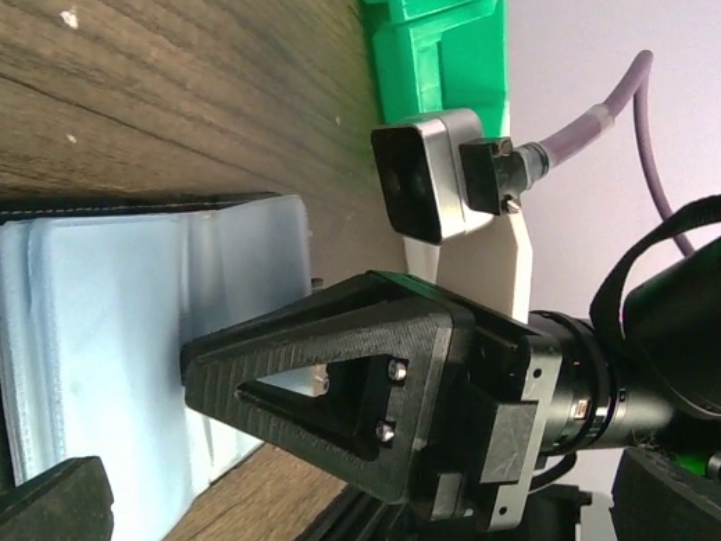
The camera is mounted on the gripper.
Checking: how far is the surface at (x=38, y=381) from my camera right now? In centimeters, please.
=> From where the picture was taken, the surface at (x=38, y=381) is about 11.8 cm away.
distance camera the surface at (x=536, y=67)
In centimeters, please.
=> Seen from the camera, the surface at (x=536, y=67) lies at a depth of 76.2 cm.
Going by depth from the camera, is the surface at (x=54, y=47) the nearer one relative to the surface at (x=655, y=4)? Return a boolean.
=> true
Is the surface at (x=249, y=239) nearer than 41 cm to the camera or not? Return a boolean.
=> true
Give me the range from the camera to the surface at (x=84, y=472). In centimeters, please.
=> The camera is separated from the surface at (x=84, y=472) by 8.6 cm.
How far is the surface at (x=411, y=206) from me, looking through this camera? In centimeters, please.
=> The depth of the surface at (x=411, y=206) is 19.0 cm.
The surface at (x=536, y=67) from the surface at (x=38, y=381), distance? In centimeters, please.
=> The Euclidean distance from the surface at (x=536, y=67) to the surface at (x=38, y=381) measures 77.9 cm.
